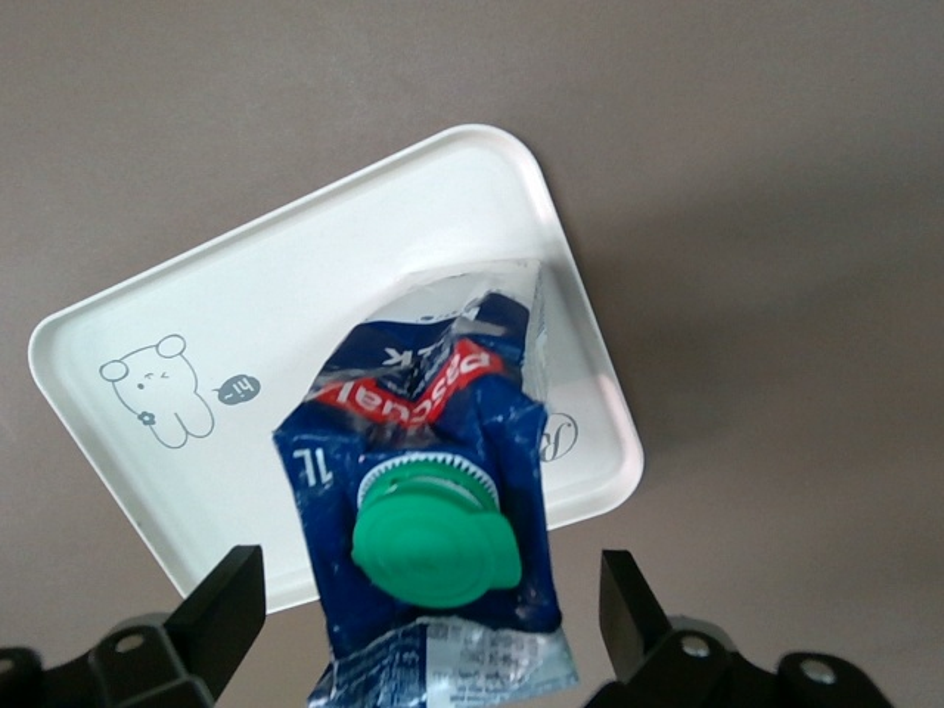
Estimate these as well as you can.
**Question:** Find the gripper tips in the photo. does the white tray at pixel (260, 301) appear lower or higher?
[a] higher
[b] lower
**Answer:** a

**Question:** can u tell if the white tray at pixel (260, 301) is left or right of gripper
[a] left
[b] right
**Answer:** a

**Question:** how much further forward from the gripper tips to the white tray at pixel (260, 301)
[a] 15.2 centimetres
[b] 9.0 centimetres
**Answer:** a

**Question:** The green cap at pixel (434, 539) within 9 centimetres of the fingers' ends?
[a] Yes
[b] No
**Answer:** a

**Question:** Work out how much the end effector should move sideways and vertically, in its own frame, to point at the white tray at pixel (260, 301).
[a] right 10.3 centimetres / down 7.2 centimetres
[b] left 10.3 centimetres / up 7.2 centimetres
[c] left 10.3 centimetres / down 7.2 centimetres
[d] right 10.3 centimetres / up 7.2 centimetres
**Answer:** b

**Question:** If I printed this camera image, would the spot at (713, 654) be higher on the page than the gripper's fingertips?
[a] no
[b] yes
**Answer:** a

